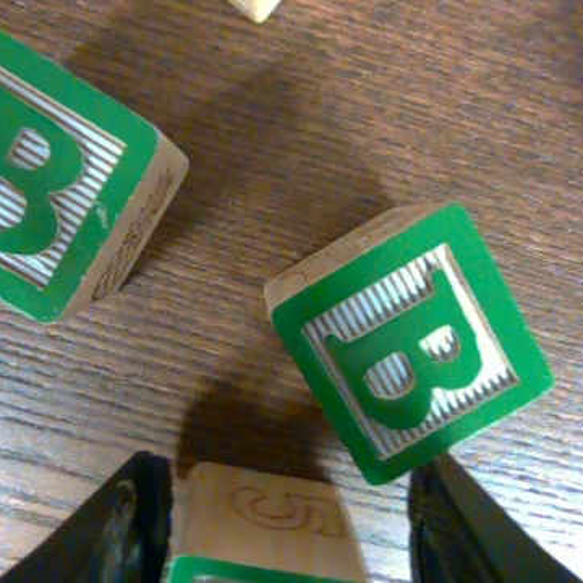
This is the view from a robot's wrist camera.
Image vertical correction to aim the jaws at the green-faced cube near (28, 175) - up
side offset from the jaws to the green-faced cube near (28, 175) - left by 3.0 cm
